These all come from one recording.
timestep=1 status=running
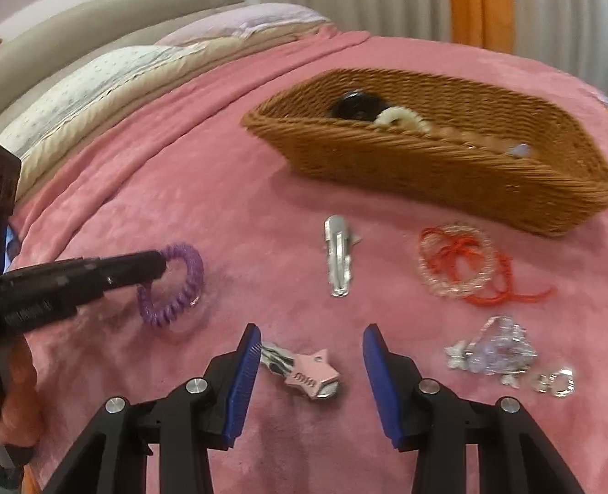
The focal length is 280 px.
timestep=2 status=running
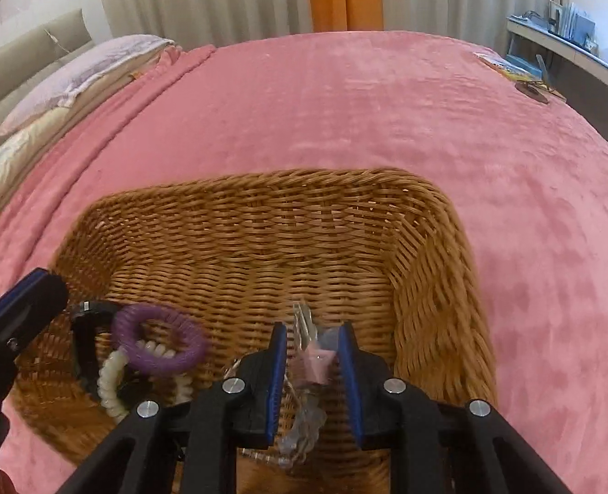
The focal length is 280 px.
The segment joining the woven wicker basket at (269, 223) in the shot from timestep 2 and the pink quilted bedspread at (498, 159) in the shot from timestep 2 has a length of 0.268 m.
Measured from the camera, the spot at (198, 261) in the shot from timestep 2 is 0.207 m away.
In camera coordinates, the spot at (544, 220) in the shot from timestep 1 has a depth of 0.135 m.
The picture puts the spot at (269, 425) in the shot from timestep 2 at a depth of 0.066 m.
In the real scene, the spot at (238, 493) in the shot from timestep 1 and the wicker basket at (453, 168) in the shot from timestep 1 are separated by 0.205 m, point to point.
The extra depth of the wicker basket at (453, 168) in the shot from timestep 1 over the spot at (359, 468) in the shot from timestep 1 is 0.057 m.
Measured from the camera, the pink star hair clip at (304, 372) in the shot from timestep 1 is 0.115 m away.
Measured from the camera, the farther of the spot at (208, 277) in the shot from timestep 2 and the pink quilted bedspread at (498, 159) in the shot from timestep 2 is the pink quilted bedspread at (498, 159) in the shot from timestep 2.
